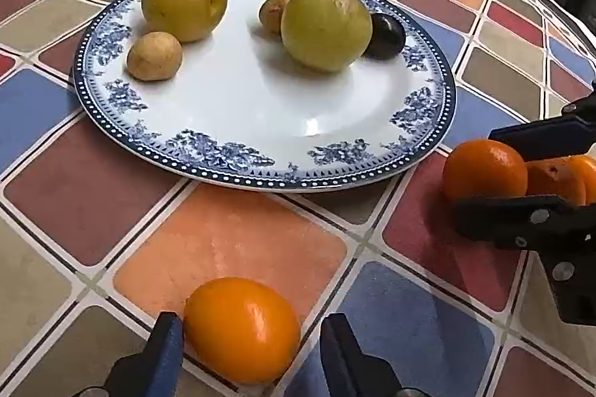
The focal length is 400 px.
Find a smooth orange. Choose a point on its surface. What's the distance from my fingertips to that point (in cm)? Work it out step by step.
Where the fingertips would meet: at (251, 326), depth: about 13.1 cm
Smooth orange: at (241, 330), depth: about 11.1 cm
Forward = object depth - fingertip depth = 11.1 - 13.1 = -2.0 cm
Right of the fingertips: about -0.3 cm
Down from the fingertips: about -0.4 cm
Distance = sqrt(forward^2 + right^2 + down^2) = sqrt((-2.0)^2 + (-0.3)^2 + (-0.4)^2) = 2.1 cm
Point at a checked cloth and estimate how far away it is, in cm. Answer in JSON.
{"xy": [28, 197], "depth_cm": 15.9}
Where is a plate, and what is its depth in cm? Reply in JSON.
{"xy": [256, 171], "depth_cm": 15.8}
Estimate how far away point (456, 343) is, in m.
0.138
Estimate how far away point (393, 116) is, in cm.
18.9
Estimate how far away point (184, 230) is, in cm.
15.6
